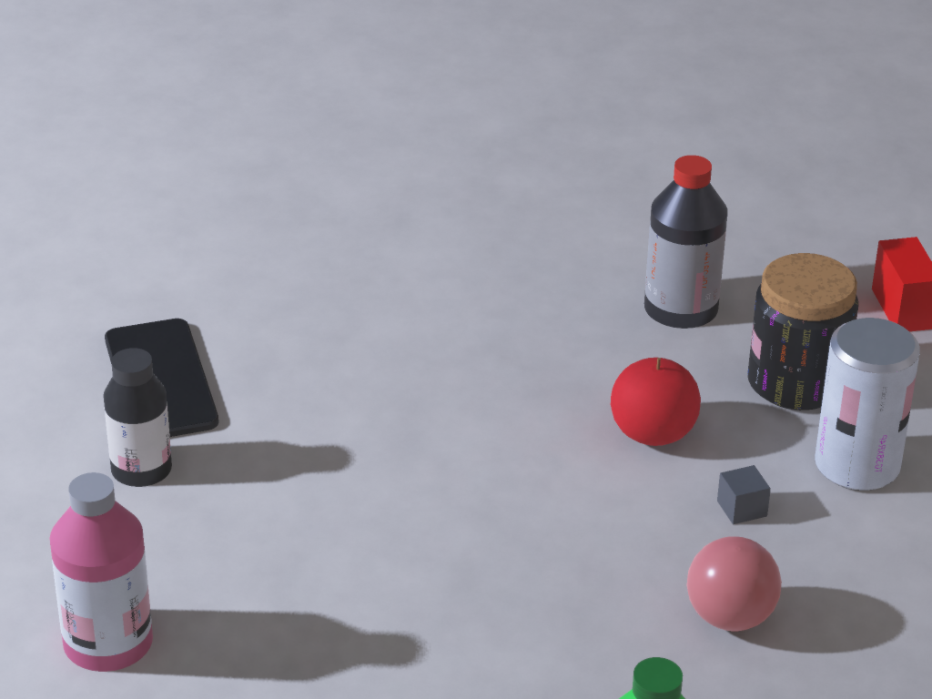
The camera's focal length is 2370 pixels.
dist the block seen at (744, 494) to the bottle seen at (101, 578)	0.48m
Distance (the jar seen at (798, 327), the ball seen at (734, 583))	0.27m
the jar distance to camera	1.83m
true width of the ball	0.07m
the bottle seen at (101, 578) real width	0.06m
